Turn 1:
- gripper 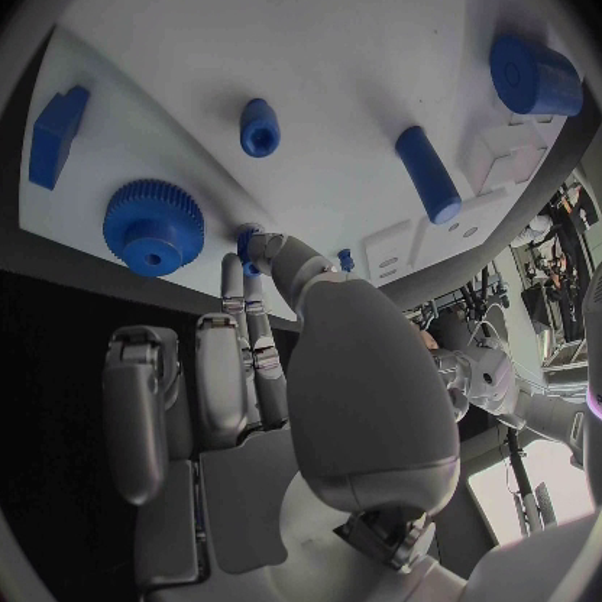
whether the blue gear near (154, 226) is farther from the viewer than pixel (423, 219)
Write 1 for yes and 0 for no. 0
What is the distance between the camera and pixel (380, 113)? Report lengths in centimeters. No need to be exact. The z-distance from the camera to pixel (380, 113) is 6 centimeters.
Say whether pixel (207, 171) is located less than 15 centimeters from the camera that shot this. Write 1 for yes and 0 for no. 1
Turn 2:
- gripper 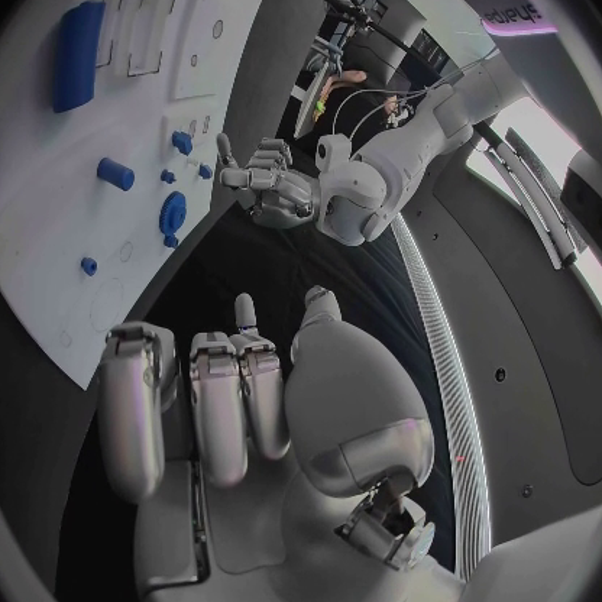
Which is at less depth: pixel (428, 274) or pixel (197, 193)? Of pixel (428, 274) and pixel (197, 193), nearest the camera position is pixel (197, 193).
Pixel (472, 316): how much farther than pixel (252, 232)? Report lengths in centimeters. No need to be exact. Depth-wise, pixel (472, 316) exceeds pixel (252, 232) by 16 centimeters.
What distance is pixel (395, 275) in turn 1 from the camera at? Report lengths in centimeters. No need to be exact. Pixel (395, 275) in turn 1 has a depth from the camera of 29 centimeters.
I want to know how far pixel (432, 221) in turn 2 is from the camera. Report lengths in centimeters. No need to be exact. Seen from the camera, pixel (432, 221) in turn 2 lies at a depth of 197 centimeters.
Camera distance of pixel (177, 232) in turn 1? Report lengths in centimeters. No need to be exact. Pixel (177, 232) in turn 1 is at a depth of 9 centimeters.
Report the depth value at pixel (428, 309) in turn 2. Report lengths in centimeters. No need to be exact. The range from the camera to pixel (428, 309) in turn 2 is 160 centimeters.
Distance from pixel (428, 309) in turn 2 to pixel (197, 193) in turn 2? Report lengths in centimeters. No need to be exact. A string stretched from pixel (197, 193) in turn 2 to pixel (428, 309) in turn 2 would measure 191 centimeters.
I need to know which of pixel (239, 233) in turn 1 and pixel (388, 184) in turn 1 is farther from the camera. Between pixel (239, 233) in turn 1 and pixel (388, 184) in turn 1, the one lying at greater depth is pixel (239, 233) in turn 1.
